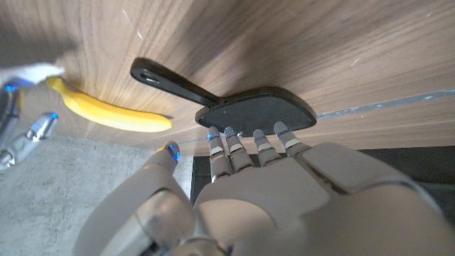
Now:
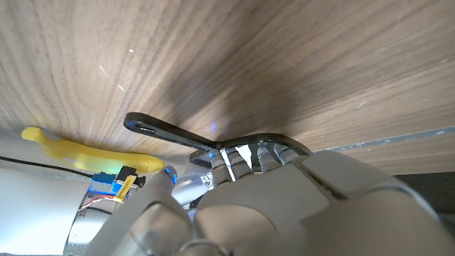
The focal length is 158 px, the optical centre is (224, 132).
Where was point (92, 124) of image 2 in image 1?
[108, 76]
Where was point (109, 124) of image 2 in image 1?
[124, 76]
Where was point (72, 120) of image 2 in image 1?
[92, 71]
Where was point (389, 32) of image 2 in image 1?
out of view
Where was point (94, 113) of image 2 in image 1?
[111, 62]
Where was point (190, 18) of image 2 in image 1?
out of view
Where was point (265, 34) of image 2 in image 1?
out of view
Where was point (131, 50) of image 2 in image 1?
out of view
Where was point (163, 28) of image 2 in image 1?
out of view
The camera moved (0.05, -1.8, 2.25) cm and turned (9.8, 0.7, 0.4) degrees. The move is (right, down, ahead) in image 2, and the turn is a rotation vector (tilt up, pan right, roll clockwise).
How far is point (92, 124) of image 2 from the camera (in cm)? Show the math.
In image 1: (108, 76)
Lens distortion: small, but non-square pixels can throw off triangulation
Estimated depth ≈ 14.4 cm
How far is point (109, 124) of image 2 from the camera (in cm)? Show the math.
In image 1: (124, 76)
Lens distortion: small, but non-square pixels can throw off triangulation
Estimated depth ≈ 14.1 cm
